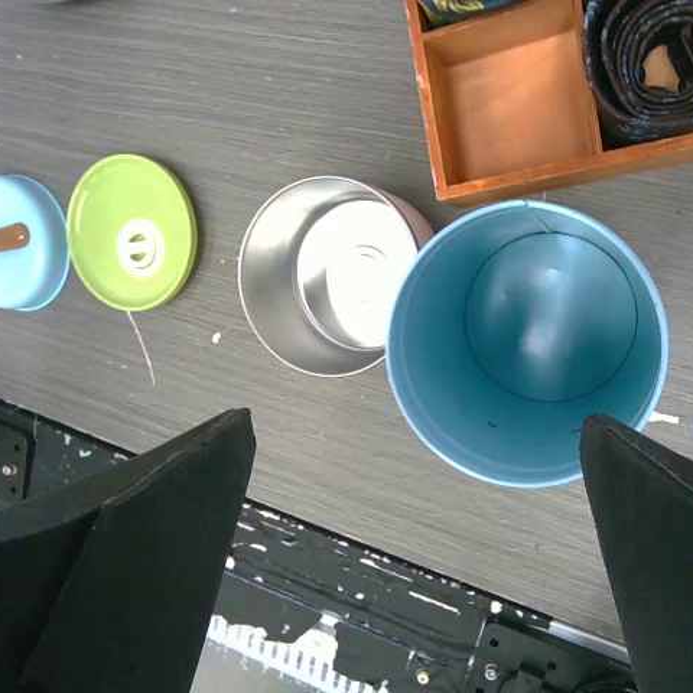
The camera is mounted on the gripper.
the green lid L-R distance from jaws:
21.5 centimeters left
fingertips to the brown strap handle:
43.8 centimeters
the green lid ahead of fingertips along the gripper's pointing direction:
26.8 centimeters
